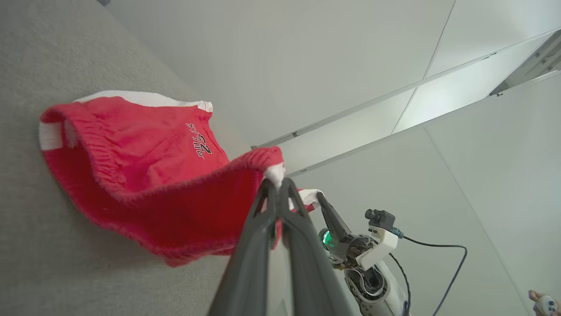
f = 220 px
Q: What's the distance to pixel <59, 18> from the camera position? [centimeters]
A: 22.7cm
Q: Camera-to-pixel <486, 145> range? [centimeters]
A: 103.6cm
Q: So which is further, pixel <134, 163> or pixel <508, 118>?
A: pixel <508, 118>
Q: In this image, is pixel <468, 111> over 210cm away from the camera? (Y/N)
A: N
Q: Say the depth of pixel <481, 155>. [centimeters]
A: 103.1cm
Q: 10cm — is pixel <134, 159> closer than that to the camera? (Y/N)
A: N
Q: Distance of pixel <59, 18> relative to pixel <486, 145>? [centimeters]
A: 150.1cm
